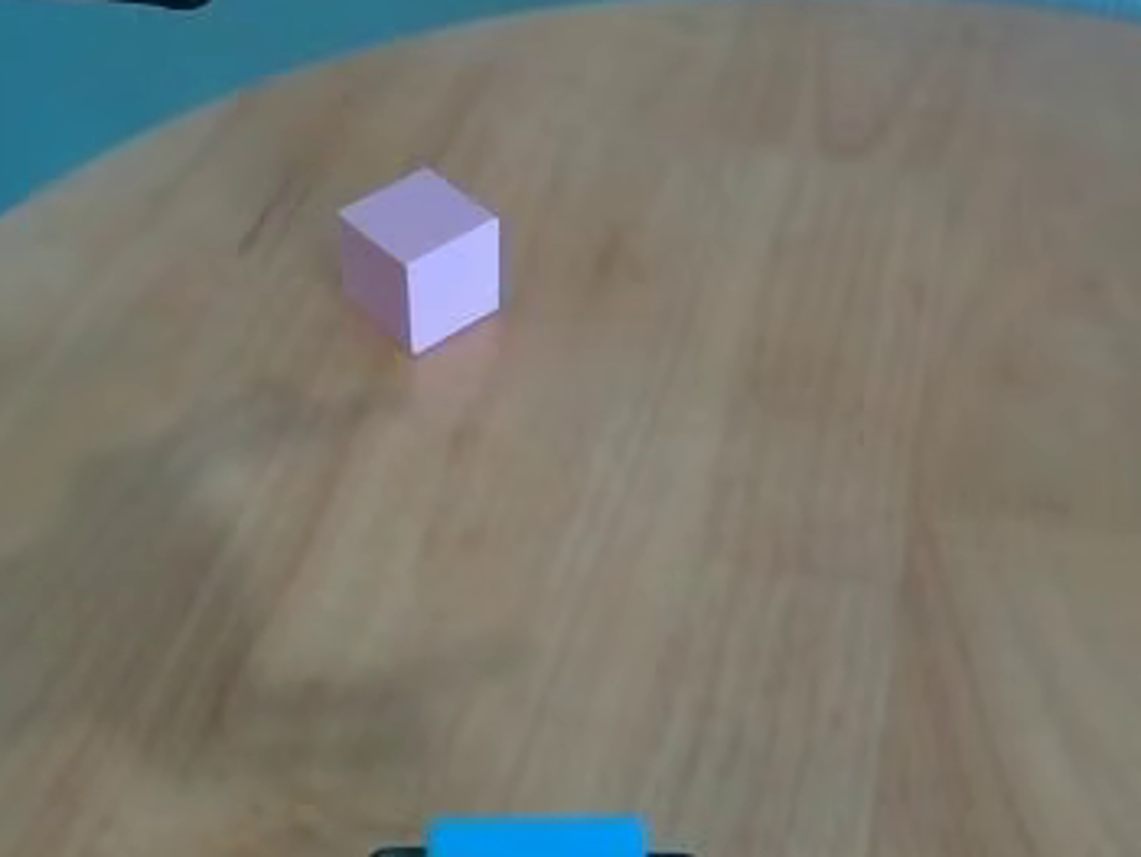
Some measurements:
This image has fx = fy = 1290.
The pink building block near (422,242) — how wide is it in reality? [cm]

Something like 4.6 cm.

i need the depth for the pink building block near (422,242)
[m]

It's roughly 0.323 m from the lens.

